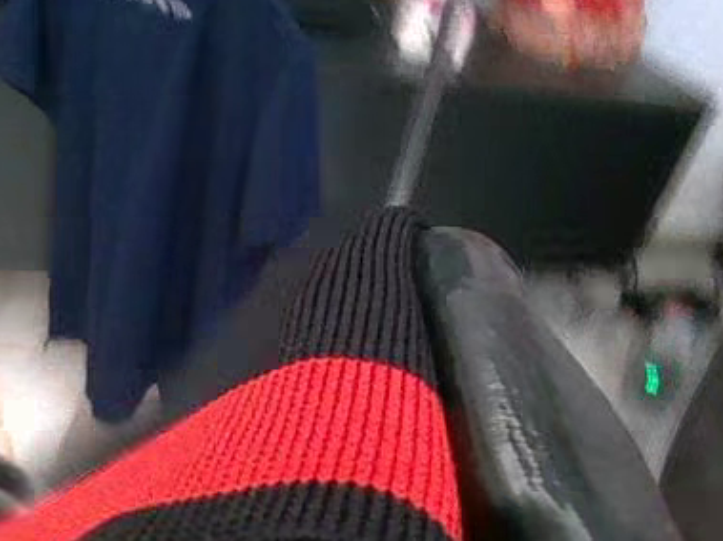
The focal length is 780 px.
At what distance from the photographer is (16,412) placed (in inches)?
43.89

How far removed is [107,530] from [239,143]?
2.287ft

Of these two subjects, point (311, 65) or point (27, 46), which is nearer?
point (311, 65)

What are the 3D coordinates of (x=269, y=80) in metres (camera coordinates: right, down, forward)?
(-0.083, -0.171, 0.702)

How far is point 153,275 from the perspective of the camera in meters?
0.866

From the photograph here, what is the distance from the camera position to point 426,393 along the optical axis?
2.82 inches

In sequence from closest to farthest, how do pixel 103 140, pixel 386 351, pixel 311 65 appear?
pixel 386 351, pixel 311 65, pixel 103 140

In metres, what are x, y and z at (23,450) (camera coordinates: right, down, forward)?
(-0.485, 0.259, 1.060)

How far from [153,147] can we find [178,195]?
0.059 meters

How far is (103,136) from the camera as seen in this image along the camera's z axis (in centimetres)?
82.5

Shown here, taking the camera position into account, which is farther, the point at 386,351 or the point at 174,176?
the point at 174,176

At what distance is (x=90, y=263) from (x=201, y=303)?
0.169 meters

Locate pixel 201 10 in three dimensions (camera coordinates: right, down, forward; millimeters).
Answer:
(-150, -242, 718)

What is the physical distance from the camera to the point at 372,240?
90mm

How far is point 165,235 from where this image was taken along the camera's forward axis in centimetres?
83.5

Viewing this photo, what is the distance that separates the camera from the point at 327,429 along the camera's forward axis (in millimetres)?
75

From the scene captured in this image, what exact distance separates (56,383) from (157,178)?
1.789 ft

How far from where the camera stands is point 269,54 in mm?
695

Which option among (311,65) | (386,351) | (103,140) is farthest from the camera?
(103,140)

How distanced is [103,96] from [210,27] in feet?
0.541

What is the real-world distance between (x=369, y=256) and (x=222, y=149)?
70.1 cm

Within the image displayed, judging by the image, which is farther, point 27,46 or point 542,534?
point 27,46

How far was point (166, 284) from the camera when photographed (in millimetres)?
881
